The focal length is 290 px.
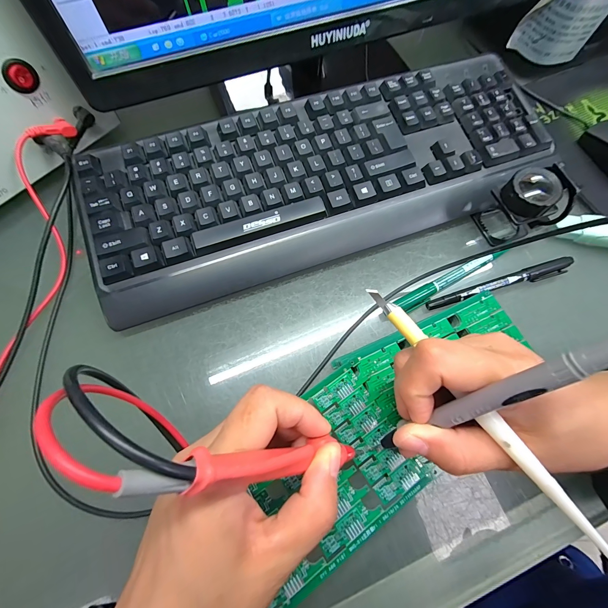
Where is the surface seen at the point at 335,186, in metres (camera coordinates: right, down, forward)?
(0.028, -0.103, 0.254)

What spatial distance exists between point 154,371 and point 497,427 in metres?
0.23

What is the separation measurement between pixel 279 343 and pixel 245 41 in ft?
0.81

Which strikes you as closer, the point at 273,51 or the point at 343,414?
the point at 343,414

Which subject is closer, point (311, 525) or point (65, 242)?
point (311, 525)

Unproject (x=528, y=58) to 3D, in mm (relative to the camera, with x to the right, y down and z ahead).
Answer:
(265, -290, 344)

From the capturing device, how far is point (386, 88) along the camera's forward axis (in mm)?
284

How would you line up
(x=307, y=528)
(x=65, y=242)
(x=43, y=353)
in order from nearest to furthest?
(x=307, y=528)
(x=43, y=353)
(x=65, y=242)

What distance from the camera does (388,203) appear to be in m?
0.26

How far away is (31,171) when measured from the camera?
0.27 metres

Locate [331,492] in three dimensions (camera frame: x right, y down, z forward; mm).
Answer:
(12, 83, 128)

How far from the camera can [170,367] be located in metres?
0.23

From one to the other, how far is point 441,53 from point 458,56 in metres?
0.03

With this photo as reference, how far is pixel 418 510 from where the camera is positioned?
0.666 ft

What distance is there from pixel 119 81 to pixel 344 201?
204mm

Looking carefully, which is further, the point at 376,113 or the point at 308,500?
the point at 376,113

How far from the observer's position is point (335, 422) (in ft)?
0.63

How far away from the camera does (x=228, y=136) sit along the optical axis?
0.26 metres

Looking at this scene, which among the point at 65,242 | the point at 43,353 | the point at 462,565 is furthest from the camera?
the point at 65,242

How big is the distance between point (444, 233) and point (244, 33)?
9.53 inches

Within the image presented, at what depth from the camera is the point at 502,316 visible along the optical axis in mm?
220

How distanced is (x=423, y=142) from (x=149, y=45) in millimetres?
246

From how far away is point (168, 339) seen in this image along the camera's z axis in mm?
239
